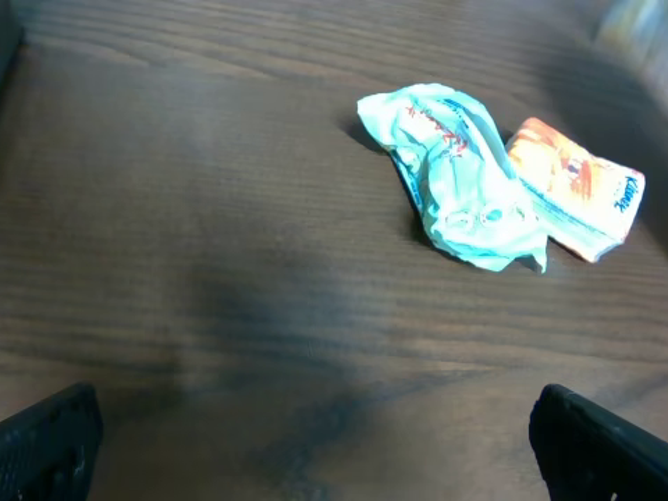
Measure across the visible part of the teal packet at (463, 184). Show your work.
Real span ≈ 10.3 cm
Edge pixels: (407, 86), (509, 262)
Apparent span = √((509 - 407)² + (262 - 86)²) = 203 px
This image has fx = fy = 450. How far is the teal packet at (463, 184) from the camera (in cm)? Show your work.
Distance = focal length · real span / apparent span = 450 · 10.3 / 203 = 22.8 cm
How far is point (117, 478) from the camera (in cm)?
15.7
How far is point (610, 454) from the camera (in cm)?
6.7
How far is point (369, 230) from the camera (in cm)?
22.9
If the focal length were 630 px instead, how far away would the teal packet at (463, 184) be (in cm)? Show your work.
Distance = focal length · real span / apparent span = 630 · 10.3 / 203 = 32.0 cm
